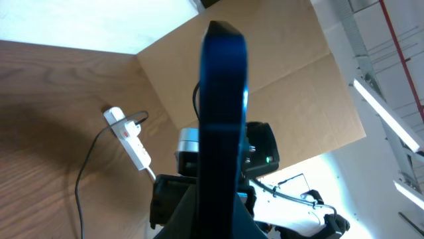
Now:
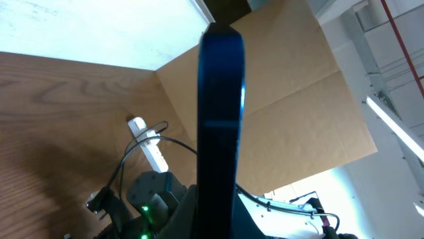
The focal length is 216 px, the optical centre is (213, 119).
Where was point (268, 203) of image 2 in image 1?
moved
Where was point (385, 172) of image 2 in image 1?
[369, 153]
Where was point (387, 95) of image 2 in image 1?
[374, 77]
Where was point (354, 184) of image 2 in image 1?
[340, 164]
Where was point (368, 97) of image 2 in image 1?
[355, 80]
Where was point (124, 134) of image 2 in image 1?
[99, 127]
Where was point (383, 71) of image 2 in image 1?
[371, 53]
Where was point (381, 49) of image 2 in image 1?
[369, 31]
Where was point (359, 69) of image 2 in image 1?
[347, 51]
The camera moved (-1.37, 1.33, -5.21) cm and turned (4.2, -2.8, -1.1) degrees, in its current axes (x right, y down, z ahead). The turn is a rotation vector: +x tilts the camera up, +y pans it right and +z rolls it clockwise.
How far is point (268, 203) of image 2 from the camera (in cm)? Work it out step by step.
Same point in image 1: it moved, so can't triangulate
Estimated depth ≈ 39.1 cm
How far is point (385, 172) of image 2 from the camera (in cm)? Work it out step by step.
Same point in image 1: (369, 153)
Lens distortion: small
With the camera's turn undone = (369, 153) rotated by (-4.2, 2.8, 1.1) degrees = (387, 174)
Parallax in x = 387 - 385 = 2 px, too small to triangulate
Estimated depth ≈ 338.6 cm
